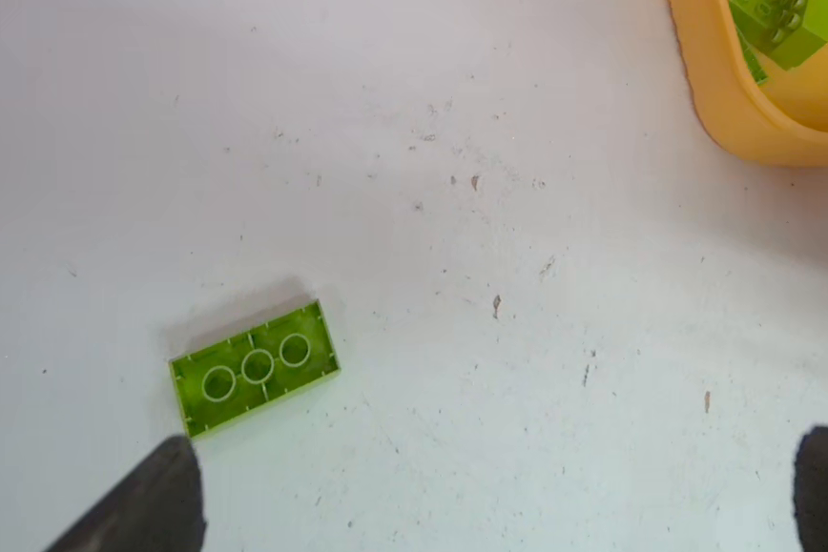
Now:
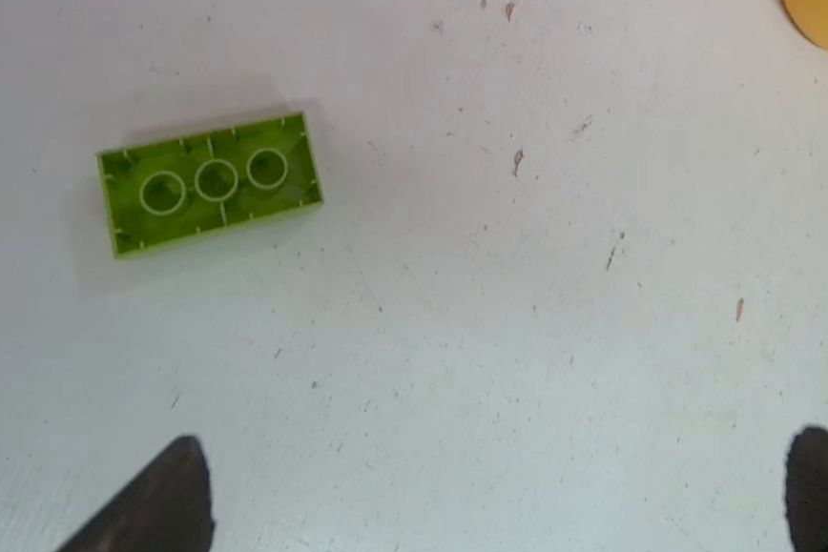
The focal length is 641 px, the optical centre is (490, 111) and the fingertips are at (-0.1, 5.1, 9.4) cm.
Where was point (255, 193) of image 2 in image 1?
[287, 371]
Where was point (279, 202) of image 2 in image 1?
[307, 375]
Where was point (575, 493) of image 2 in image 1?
out of view
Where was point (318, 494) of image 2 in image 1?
out of view
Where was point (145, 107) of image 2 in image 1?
[199, 316]
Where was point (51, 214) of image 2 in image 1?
[135, 415]
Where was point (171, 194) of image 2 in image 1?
[224, 383]
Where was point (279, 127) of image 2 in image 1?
[302, 314]
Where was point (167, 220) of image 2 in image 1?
[223, 405]
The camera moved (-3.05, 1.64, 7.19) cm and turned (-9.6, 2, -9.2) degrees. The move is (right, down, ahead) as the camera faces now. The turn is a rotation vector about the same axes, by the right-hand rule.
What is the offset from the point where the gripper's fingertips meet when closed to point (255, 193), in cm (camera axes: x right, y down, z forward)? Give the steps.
Same point in image 1: (287, 371)
Lens distortion: small, but non-square pixels can throw off triangulation
Estimated depth ~ 21.6 cm
Right of the camera ~ -8.0 cm
Down from the camera ~ 2.6 cm
Offset = (right, down, depth) - fingertips = (-8.0, 2.6, 21.6) - (-0.1, 5.1, 9.4) = (-7.9, -2.5, 12.2) cm
Between the fingers? no
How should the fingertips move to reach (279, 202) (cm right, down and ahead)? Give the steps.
Same point in image 1: (307, 375)
Lens distortion: small, but non-square pixels can throw off triangulation
Estimated depth ~ 21.7 cm
Right of the camera ~ -7.1 cm
Down from the camera ~ 2.9 cm
Offset = (right, down, depth) - fingertips = (-7.1, 2.9, 21.7) - (-0.1, 5.1, 9.4) = (-7.0, -2.2, 12.3) cm
Between the fingers? no
